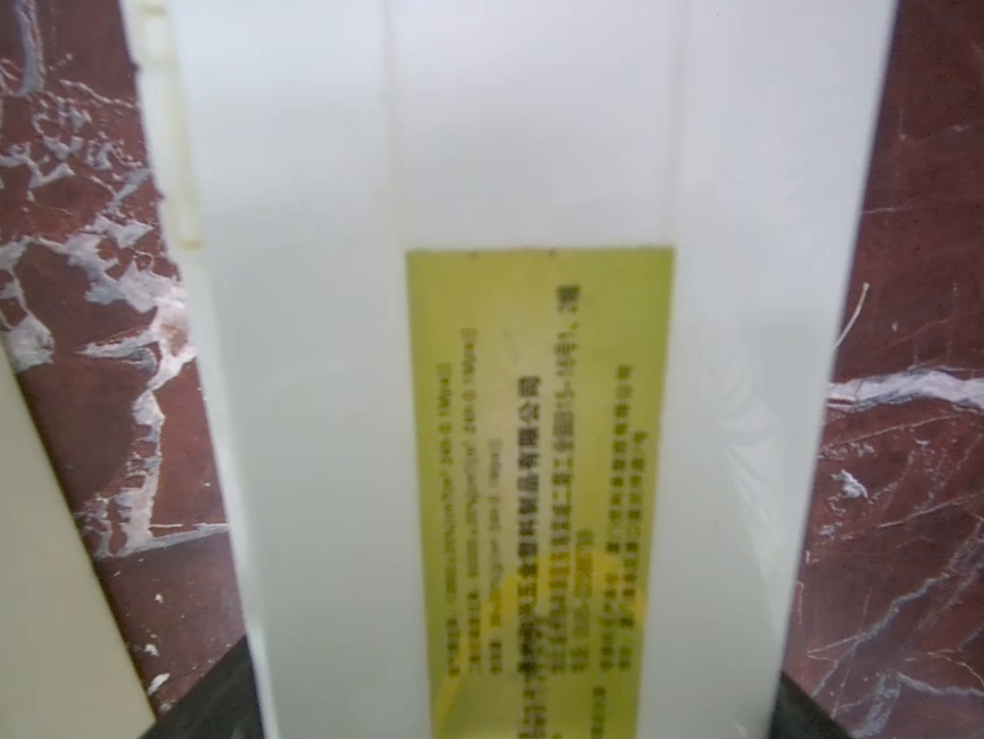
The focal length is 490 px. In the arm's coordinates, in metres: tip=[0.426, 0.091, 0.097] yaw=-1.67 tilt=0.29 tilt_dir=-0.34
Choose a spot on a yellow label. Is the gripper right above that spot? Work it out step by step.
Yellow label: pixel (539, 333)
Spot straight below the gripper: (495, 656)
Gap right in the picture ≈ 0.003 m
Gap up in the picture ≈ 0.062 m
Picture right, in the arm's axes = (cos(yaw), sin(yaw)) = (cos(-1.67), sin(-1.67)) = (-0.099, -0.995)
Picture up, in the arm's axes = (-sin(yaw), cos(yaw)) = (0.995, -0.099)
Move = gap right × picture right + gap up × picture up = 0.003 × (-0.099, -0.995) + 0.062 × (0.995, -0.099) = (0.061, -0.009) m
New position = tip + move = (0.426, 0.091) + (0.061, -0.009) = (0.487, 0.082) m
Distance to move = √(0.061² + (-0.009)²) = 0.062 m
Lined up (within 0.02 m)? 0.062 ≥ 0.02, so no
